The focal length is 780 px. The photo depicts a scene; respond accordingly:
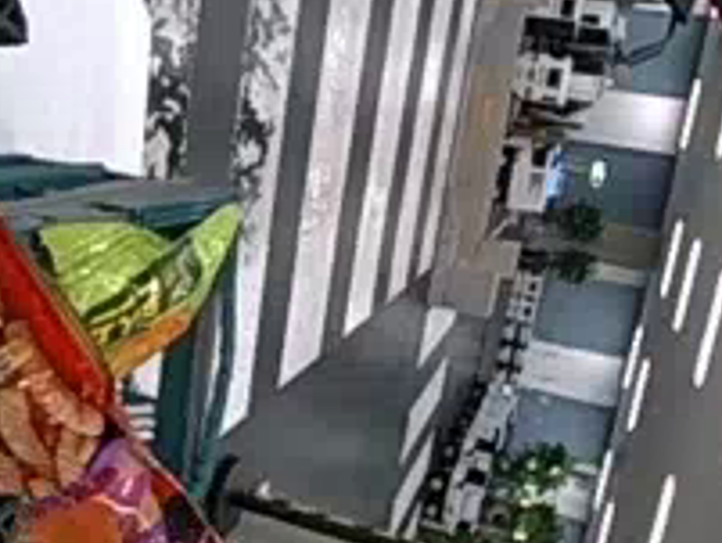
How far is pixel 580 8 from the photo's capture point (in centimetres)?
871.5

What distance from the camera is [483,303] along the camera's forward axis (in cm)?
676.8

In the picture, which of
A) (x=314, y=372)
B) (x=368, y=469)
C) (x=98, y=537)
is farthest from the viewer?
(x=368, y=469)

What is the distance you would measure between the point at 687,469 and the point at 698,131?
607.6 cm

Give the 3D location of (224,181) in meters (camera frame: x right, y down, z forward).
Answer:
(-0.446, -0.291, 2.506)

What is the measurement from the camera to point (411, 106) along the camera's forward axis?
186.39 inches

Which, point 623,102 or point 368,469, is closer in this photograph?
point 368,469

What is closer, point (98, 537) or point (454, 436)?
point (98, 537)

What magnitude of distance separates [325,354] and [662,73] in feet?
37.023

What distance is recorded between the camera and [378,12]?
3.702m

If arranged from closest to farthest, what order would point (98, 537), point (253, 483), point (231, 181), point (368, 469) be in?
point (98, 537) < point (231, 181) < point (253, 483) < point (368, 469)

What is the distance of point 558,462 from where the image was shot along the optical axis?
10.752 metres

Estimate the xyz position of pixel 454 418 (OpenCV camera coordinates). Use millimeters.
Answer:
(1262, 2026, 10810)

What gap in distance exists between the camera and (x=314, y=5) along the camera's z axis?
293.2cm

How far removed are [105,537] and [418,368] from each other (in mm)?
6916

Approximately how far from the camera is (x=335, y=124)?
3.465 meters

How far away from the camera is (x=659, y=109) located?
13387 mm

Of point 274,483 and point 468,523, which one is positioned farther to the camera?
point 468,523

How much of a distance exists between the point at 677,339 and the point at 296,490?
7403 millimetres

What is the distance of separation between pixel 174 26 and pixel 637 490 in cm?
992.1

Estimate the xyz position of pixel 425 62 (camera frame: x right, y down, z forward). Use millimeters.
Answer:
(390, -1289, 4841)

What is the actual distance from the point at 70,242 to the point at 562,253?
14379 mm

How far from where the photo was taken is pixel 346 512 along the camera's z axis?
525.4 cm
